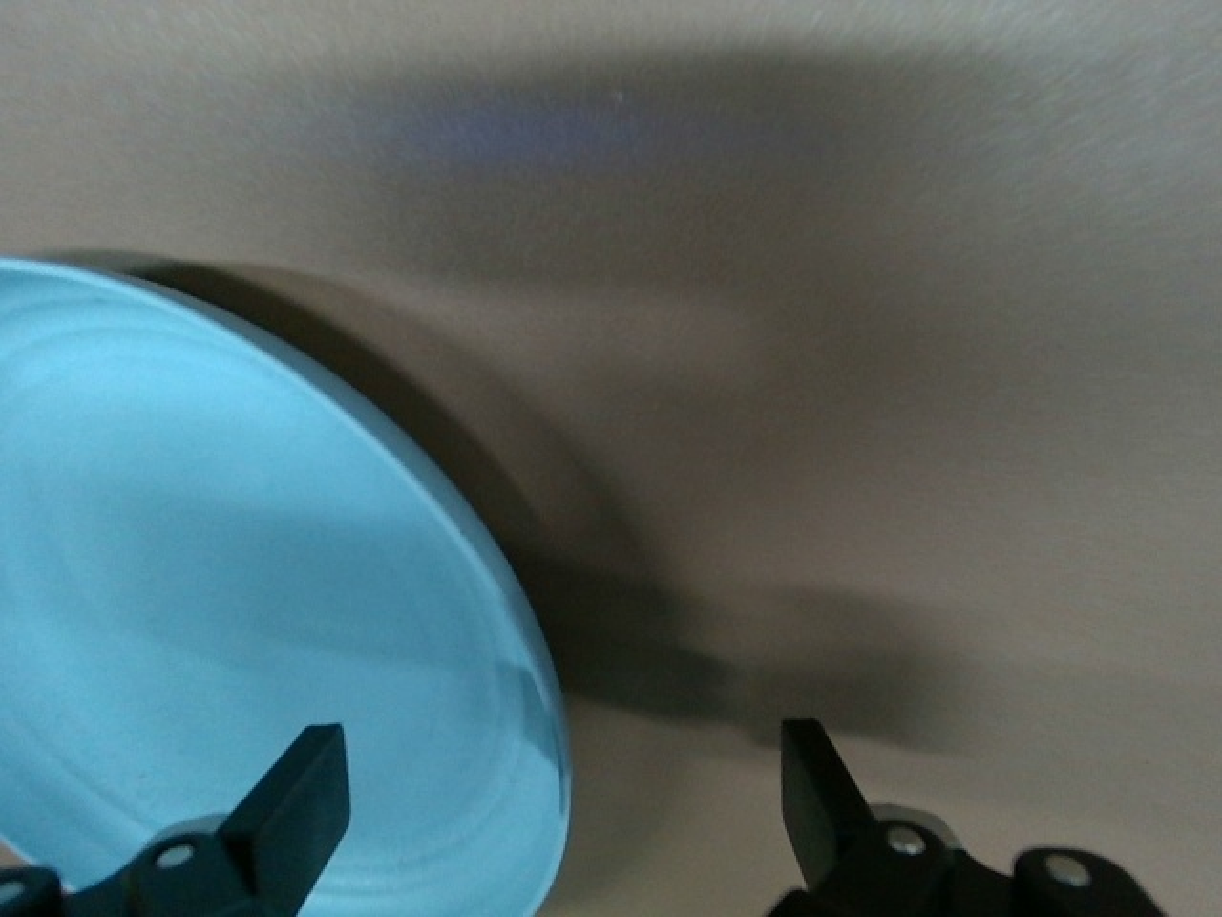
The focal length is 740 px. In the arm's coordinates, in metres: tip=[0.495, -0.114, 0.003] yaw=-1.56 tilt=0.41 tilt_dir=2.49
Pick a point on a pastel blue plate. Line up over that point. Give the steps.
Pastel blue plate: pixel (239, 564)
Where the gripper would land: (567, 730)
Offset right in the picture ≈ -0.081 m
Offset up in the picture ≈ 0.029 m
Picture right, in the arm's axes = (cos(yaw), sin(yaw)) = (cos(-1.56), sin(-1.56)) = (0.011, -1.000)
Picture up, in the arm's axes = (-sin(yaw), cos(yaw)) = (1.000, 0.011)
Move = offset right × picture right + offset up × picture up = -0.081 × (0.011, -1.000) + 0.029 × (1.000, 0.011) = (0.028, 0.081) m
Goal = tip + move = (0.495, -0.114) + (0.028, 0.081) = (0.523, -0.033) m
Distance to move = √(0.028² + 0.081²) = 0.086 m
Already lined up (within 0.02 m)? 0.086 ≥ 0.02, so no
